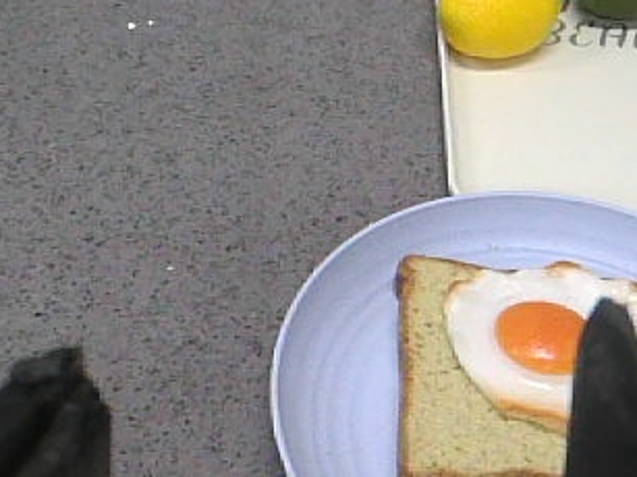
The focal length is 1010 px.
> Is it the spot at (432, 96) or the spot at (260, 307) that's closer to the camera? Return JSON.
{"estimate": "spot at (260, 307)"}
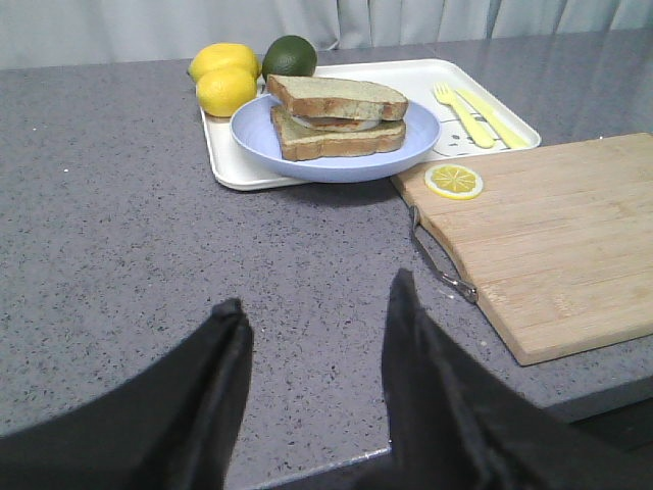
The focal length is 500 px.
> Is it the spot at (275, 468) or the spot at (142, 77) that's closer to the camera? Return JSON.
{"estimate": "spot at (275, 468)"}
